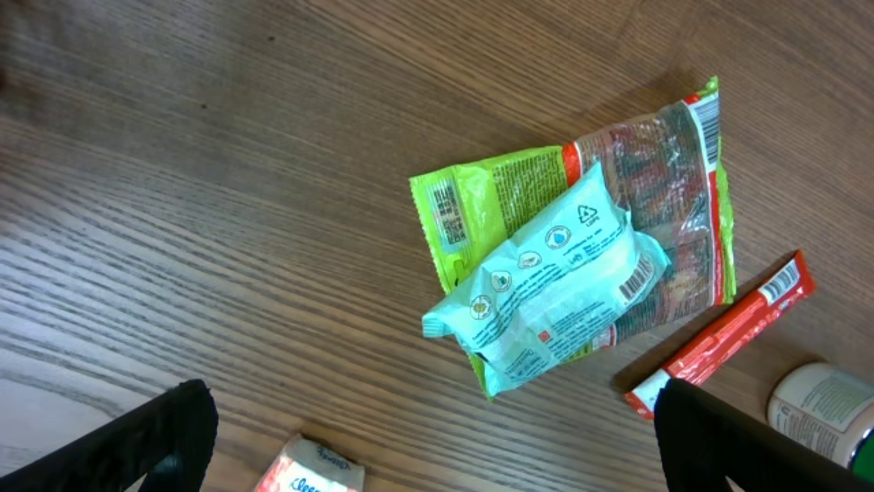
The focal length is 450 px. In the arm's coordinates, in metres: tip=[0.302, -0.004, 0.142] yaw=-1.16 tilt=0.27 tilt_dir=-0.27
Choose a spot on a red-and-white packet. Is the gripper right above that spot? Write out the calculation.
Red-and-white packet: at (790, 286)
Where the gripper would land: (388, 238)
Gap right in the image ≈ 0.267 m
Gap up in the image ≈ -0.039 m
Image right, in the arm's axes = (cos(yaw), sin(yaw)) = (cos(-1.16), sin(-1.16)) = (0.399, -0.917)
Image up, in the arm's axes = (-sin(yaw), cos(yaw)) = (0.917, 0.399)
Move = gap right * image right + gap up * image up = 0.267 * (0.399, -0.917) + (-0.039) * (0.917, 0.399) = (0.071, -0.260) m
Goal = tip + move = (0.302, -0.004) + (0.071, -0.260) = (0.373, -0.264) m
Distance to move = sqrt(0.071^2 + (-0.260)^2) = 0.270 m
Lined up (within 0.02 m)? 0.270 >= 0.02, so no
